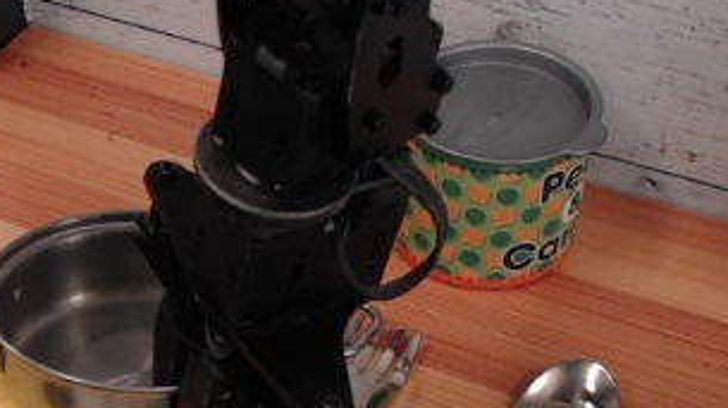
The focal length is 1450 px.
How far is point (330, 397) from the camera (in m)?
0.365
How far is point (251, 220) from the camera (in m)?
0.344
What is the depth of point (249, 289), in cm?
36.5
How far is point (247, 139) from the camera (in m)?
0.342
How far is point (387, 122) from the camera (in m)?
0.334
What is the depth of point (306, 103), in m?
0.322
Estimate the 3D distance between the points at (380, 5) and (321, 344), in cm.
10.7
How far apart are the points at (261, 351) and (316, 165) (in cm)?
5.6
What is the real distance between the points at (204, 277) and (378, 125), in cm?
7.4
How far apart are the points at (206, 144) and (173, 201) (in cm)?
5.3
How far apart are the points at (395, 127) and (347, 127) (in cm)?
1.8
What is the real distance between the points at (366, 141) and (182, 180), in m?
0.090
